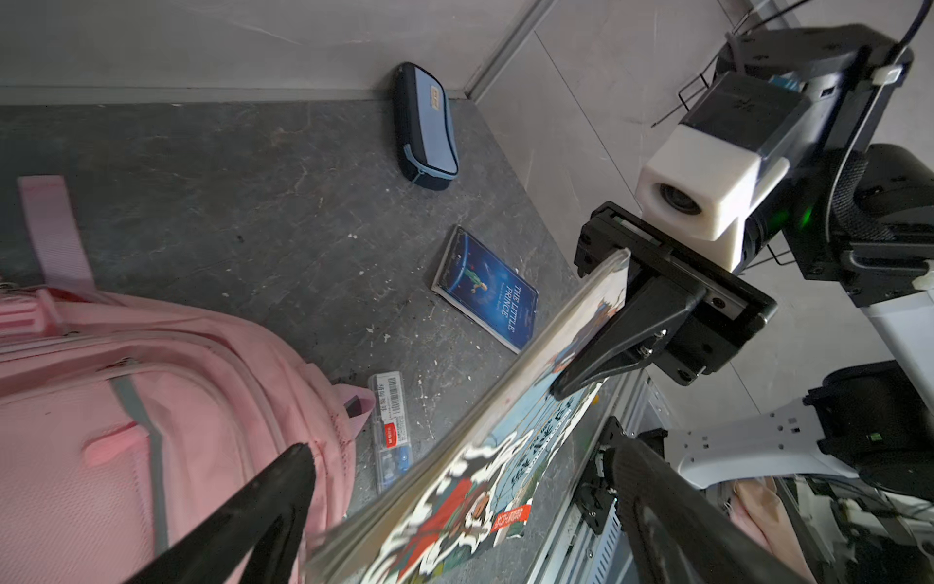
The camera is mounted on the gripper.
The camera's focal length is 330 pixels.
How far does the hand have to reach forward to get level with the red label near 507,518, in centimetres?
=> About 8.1 centimetres
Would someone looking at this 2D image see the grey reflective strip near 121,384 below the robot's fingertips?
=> No
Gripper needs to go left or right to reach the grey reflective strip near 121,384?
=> Left
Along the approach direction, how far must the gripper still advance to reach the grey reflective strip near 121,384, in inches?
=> About 4.3 inches
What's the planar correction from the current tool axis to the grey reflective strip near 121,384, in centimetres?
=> Left: 23.2 centimetres and down: 7.2 centimetres
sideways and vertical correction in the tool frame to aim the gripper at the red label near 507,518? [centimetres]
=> Right: 3.3 centimetres and down: 17.2 centimetres
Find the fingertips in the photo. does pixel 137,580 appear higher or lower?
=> Lower
